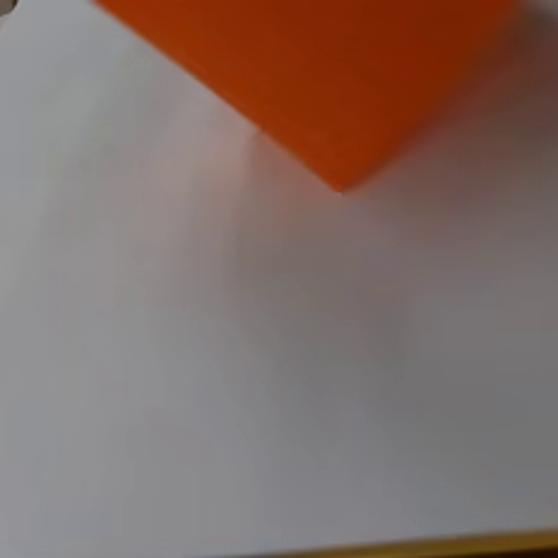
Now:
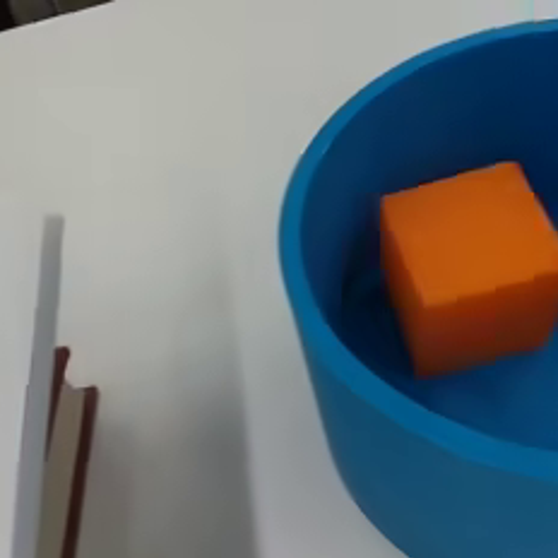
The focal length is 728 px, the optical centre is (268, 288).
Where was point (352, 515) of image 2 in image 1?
out of view
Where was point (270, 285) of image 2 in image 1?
out of view
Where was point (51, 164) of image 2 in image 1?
out of view
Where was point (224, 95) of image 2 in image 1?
out of view
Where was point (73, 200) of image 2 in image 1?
out of view
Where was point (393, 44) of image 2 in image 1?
out of view
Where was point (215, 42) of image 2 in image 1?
out of view
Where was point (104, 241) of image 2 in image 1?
out of view
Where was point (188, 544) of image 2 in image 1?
out of view
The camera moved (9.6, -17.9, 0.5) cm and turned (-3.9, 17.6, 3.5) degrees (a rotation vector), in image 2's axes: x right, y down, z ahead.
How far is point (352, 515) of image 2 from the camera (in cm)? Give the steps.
Match in image 1: out of view, so can't triangulate
Depth ≈ 27.0 cm
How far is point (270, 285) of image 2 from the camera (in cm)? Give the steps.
Match in image 1: out of view, so can't triangulate
Depth ≈ 34.1 cm
